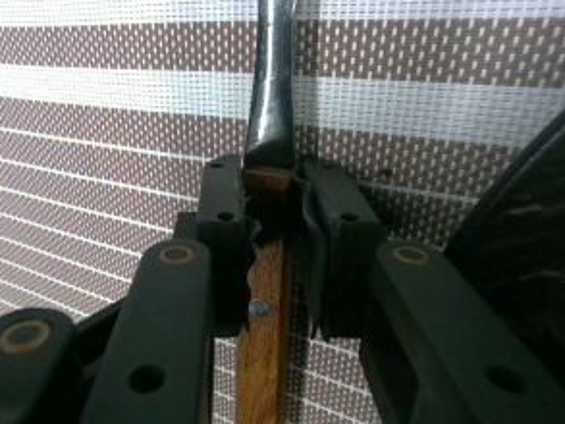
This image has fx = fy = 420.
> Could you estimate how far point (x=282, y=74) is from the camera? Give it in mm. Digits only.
94
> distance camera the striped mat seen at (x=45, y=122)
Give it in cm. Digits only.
13.5
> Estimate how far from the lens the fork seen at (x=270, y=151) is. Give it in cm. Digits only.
9.2
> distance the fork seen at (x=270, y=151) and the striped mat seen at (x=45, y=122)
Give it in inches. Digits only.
3.6
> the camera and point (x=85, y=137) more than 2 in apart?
Yes
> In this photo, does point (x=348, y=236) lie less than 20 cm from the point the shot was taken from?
Yes
